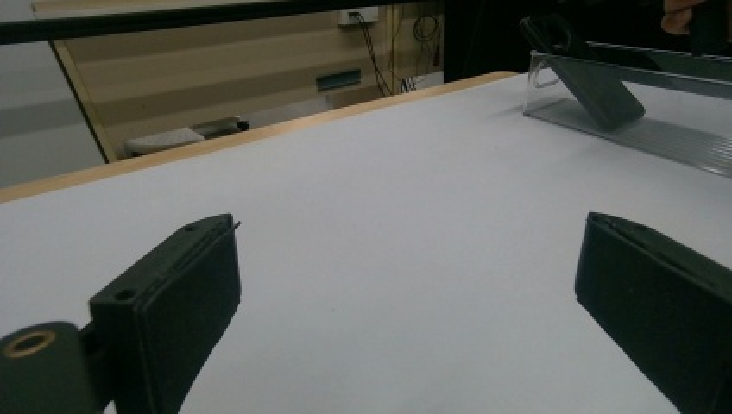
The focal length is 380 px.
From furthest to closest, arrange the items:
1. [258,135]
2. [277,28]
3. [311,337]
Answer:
1. [277,28]
2. [258,135]
3. [311,337]

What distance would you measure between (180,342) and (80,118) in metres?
1.415

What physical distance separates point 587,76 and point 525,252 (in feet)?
0.808

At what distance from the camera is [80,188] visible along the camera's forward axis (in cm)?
34.3

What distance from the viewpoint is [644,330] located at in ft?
0.241

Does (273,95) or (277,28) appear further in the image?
(273,95)

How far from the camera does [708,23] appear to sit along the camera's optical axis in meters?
0.318

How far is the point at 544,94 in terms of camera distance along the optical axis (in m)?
0.428

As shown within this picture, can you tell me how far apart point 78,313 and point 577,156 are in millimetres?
411

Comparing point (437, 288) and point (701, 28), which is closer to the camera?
point (437, 288)

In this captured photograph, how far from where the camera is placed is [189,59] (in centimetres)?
126.0

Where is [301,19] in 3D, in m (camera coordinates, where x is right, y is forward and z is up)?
(-0.246, 1.395, 0.702)

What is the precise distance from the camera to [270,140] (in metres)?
0.422

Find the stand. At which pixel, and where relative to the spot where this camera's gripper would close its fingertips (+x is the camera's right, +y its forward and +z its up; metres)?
[663,133], offset (0.264, 0.229, 0.075)

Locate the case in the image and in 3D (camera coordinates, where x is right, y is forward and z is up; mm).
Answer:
(596, 92), at (234, 379, 118)

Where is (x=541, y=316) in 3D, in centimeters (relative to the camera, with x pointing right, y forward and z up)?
(9.2, 19.8, -5.8)

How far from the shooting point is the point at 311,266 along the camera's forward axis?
0.241 m

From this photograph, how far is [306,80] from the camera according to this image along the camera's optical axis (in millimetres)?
1516

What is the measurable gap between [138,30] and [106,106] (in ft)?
1.423
